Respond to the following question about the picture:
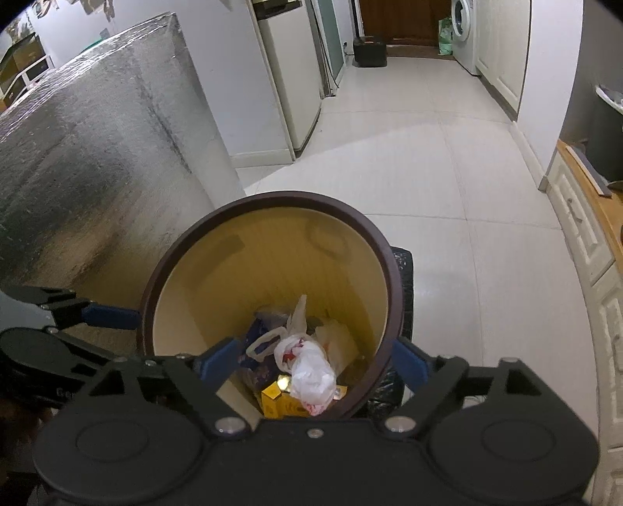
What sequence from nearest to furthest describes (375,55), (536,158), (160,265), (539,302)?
(160,265) → (539,302) → (536,158) → (375,55)

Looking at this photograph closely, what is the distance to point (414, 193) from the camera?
977 millimetres

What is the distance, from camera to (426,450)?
0.154 ft

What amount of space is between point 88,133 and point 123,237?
143 millimetres

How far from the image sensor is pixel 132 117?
275mm

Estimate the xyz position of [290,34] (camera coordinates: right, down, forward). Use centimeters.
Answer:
(-11.5, -96.4, 89.2)

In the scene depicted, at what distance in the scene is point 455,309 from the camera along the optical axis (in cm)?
71.7

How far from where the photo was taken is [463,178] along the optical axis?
3.234 ft

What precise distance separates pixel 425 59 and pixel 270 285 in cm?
255.6

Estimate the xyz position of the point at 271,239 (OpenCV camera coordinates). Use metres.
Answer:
(-0.056, -0.037, 0.345)

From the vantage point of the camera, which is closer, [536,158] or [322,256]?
[322,256]

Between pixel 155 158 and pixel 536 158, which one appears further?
pixel 536 158

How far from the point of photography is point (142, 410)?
5.3 cm

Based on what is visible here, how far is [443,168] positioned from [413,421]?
1169 mm

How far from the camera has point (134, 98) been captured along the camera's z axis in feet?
0.882

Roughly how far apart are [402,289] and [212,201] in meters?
0.363

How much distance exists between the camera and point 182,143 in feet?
1.223

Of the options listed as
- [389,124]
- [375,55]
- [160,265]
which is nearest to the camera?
[160,265]

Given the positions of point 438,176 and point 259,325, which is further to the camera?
point 438,176

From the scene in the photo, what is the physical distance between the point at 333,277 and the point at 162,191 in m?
0.265

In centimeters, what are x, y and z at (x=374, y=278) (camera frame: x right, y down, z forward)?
(5.4, 0.8, 27.7)

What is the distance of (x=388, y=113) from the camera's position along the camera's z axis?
52.57 inches

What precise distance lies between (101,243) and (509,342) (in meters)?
0.874
